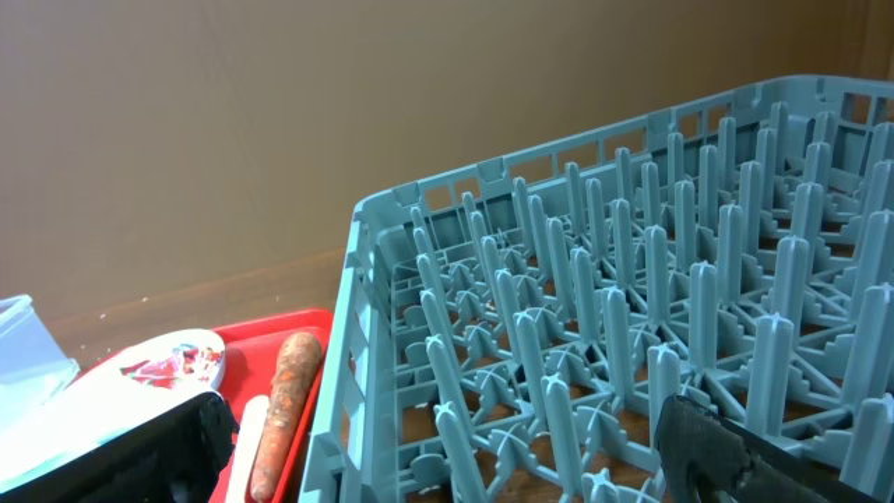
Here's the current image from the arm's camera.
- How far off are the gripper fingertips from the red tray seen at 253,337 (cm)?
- About 44.1 centimetres
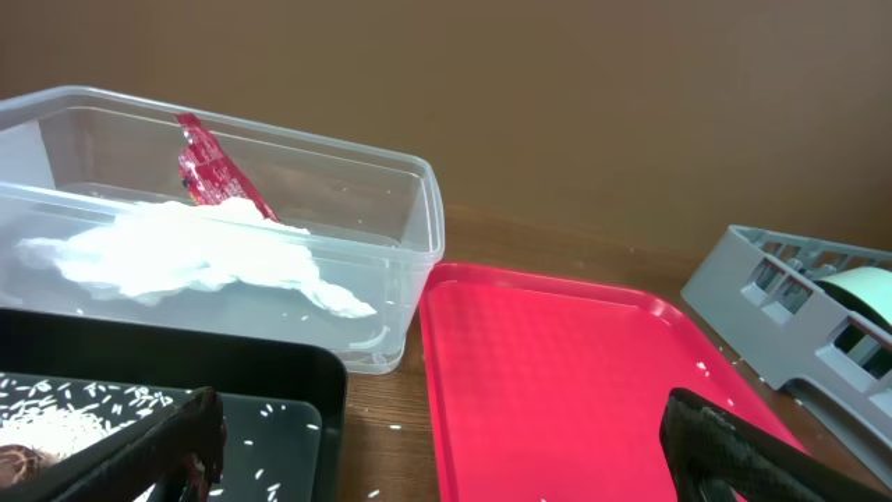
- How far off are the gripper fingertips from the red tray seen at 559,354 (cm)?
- About 32.2 centimetres
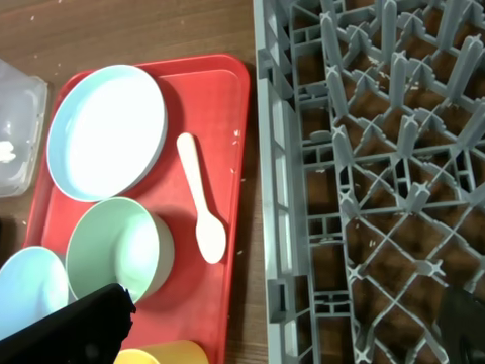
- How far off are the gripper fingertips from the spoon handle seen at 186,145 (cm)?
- About 32.3 centimetres
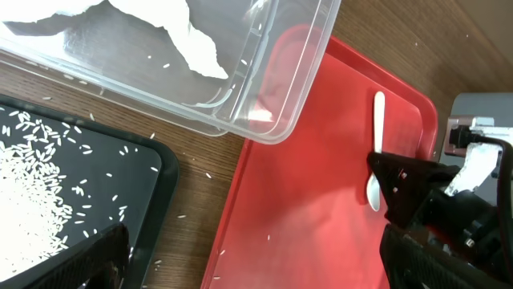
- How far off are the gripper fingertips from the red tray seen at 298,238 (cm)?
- About 24.1 centimetres
